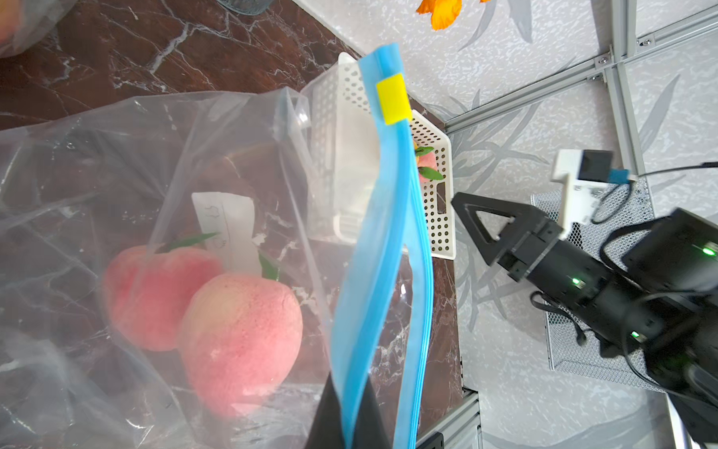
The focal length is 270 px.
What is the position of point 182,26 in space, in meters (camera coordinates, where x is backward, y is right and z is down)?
(-0.307, -0.207, -0.217)

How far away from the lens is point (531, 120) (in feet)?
2.40

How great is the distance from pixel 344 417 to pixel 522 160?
82.7 centimetres

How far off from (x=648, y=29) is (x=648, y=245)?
0.60 metres

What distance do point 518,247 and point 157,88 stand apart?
16.01 inches

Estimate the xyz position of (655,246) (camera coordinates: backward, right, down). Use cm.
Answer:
(-24.1, 25.6, 1.8)

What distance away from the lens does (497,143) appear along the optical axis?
786mm

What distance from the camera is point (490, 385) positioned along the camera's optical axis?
0.73m

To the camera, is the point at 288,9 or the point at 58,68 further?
the point at 288,9

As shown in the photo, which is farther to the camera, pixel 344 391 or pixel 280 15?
pixel 280 15

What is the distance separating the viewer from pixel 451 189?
23.28 inches

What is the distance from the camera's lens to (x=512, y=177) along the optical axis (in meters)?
0.75

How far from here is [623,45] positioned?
565mm

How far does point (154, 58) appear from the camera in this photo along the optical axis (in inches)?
11.10

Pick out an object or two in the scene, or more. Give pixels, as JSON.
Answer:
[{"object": "blue zipper", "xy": [381, 243]}, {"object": "yellow slider", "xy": [391, 99]}]

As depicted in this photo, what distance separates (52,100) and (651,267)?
536 mm

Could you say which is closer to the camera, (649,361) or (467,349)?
(649,361)

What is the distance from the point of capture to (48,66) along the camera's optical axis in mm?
223
